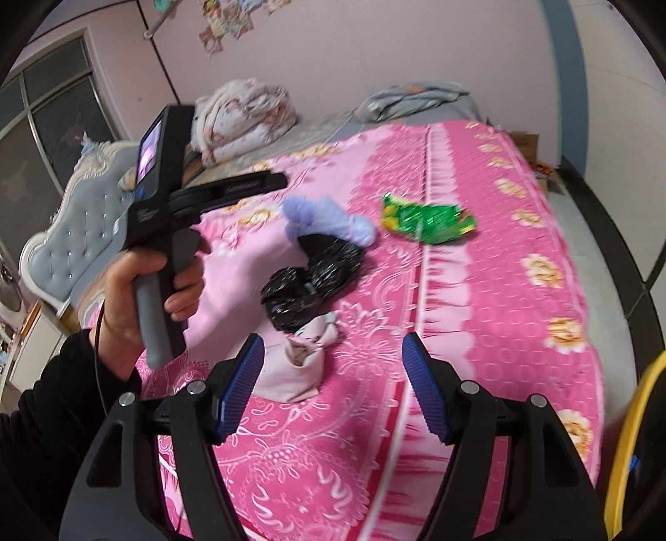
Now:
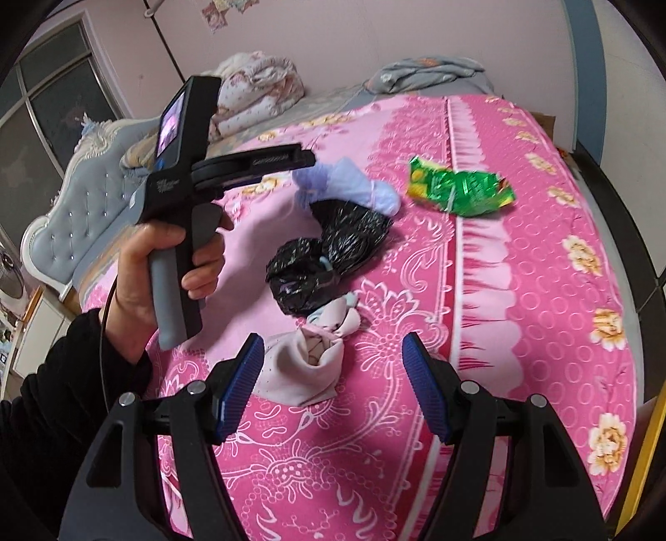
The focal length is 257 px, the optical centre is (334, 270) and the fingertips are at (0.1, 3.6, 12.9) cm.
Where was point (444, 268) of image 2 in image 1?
[411, 290]
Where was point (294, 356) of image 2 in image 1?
[284, 361]
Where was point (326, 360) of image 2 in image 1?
[308, 364]
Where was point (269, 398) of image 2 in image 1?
[264, 397]
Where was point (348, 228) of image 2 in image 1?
[329, 258]
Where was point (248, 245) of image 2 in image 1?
[246, 272]
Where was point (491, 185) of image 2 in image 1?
[451, 216]
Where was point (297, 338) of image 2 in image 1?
[286, 346]
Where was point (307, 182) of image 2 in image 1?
[297, 217]
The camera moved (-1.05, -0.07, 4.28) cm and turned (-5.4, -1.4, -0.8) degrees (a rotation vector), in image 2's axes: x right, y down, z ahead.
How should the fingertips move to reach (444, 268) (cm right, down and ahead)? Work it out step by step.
In image 1: (411, 290)
Lens distortion: too large to triangulate
Depth ≈ 19.2 cm
Right of the camera ≈ 8.8 cm
Down from the camera ≈ -0.1 cm
From the fingertips = (right, down, depth) - fingertips = (8.8, -0.1, 19.2) - (0.1, 3.6, 12.9) = (8.7, -3.7, 6.3) cm
If I closed now, would that point be between the fingertips? no
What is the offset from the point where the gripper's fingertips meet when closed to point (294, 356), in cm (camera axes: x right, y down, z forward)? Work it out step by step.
In image 1: (284, 361)
Lens distortion: small
Without the rotation = (284, 361) rotated by (5.4, 1.4, 0.8) degrees = (291, 334)
Shift in y = 334 - 356 = -22 px
Pixels from centre = 334 - 270 = 64 px
Depth = (focal length * move down - pixels from centre * move ahead) / shift = (257 * (-0.07) - 64 * 4.28) / (-22) = (-17.99 - 273.92) / (-22) = -291.91 / (-22) = 13.3 cm
Right of the camera ≈ -2.2 cm
Down from the camera ≈ 4.7 cm
From the fingertips = (right, down, depth) - fingertips = (-2.2, 4.7, 13.3) - (0.1, 3.6, 12.9) = (-2.3, 1.1, 0.4) cm
If I closed now, would that point be between the fingertips? maybe
